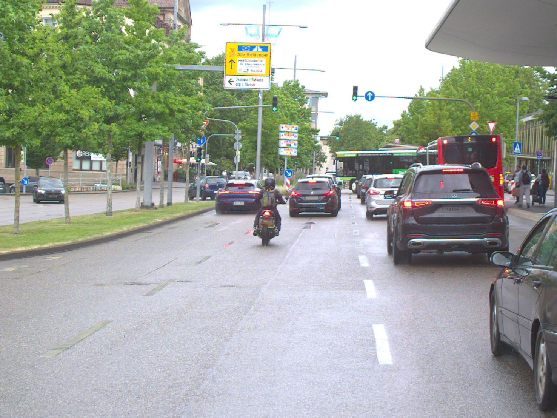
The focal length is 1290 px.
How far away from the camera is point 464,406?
9.28 m

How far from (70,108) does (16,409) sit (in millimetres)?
24637

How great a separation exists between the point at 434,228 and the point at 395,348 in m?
9.92

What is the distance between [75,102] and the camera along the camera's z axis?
32.9 meters

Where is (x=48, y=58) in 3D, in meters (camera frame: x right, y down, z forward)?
(-5.67, -3.68, 31.80)

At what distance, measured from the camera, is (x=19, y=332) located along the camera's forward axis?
1344 centimetres

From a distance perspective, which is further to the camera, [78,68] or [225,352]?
[78,68]

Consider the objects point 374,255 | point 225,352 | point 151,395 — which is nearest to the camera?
point 151,395

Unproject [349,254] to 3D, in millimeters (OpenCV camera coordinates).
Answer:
(1454, 934, 26597)

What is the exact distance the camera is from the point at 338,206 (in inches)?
1876

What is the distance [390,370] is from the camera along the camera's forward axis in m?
11.0

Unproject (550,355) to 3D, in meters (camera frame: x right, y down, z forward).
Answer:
(1.85, 0.99, 8.81)

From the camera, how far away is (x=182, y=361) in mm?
11403

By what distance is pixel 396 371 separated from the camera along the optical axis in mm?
10975

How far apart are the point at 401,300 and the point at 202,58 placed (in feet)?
130

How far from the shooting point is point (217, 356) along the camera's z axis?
11.7 m

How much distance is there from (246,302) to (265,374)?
20.8 feet

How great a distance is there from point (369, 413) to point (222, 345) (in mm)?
3755

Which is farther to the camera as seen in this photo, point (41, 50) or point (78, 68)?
point (78, 68)

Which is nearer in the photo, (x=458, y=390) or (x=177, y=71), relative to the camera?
(x=458, y=390)

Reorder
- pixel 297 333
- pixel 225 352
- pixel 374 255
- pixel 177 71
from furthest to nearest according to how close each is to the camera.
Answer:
pixel 177 71, pixel 374 255, pixel 297 333, pixel 225 352

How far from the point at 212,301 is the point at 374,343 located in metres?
4.84

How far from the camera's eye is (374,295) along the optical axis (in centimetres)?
1763
